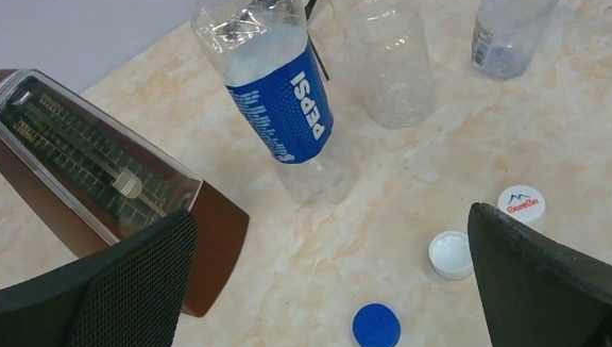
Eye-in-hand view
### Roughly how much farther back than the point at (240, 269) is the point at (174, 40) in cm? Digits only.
26.4

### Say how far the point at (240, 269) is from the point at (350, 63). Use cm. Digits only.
24.2

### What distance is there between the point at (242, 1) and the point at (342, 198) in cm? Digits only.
18.5

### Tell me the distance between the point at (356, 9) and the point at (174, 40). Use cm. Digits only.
39.3

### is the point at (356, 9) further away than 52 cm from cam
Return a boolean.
false

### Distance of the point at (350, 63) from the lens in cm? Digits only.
48.1

